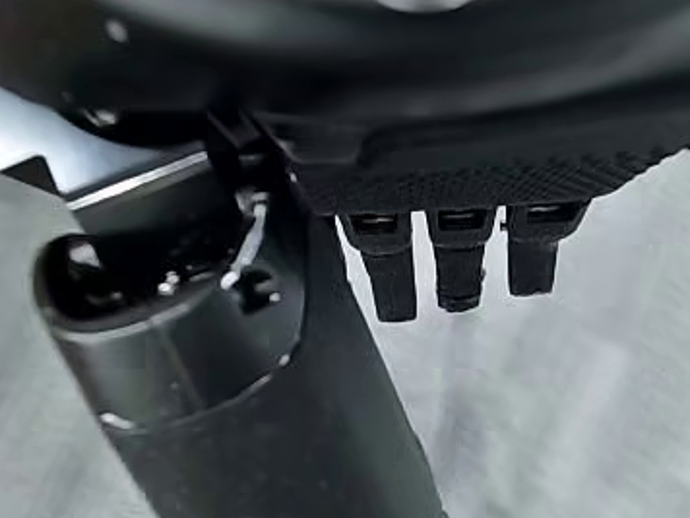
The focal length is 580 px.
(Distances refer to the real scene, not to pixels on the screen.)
Give me the direct distance from the point at (287, 447) to the point at (576, 379).
Around 52.4 centimeters
the point at (576, 379) vs the point at (283, 464), which is further away
The point at (576, 379)
How far from the camera would you say the point at (287, 447) is?
Around 6.6 centimeters
Need to know if the point at (14, 410) is further from the camera than the point at (185, 352). Write 1 for yes and 0 for no.
1
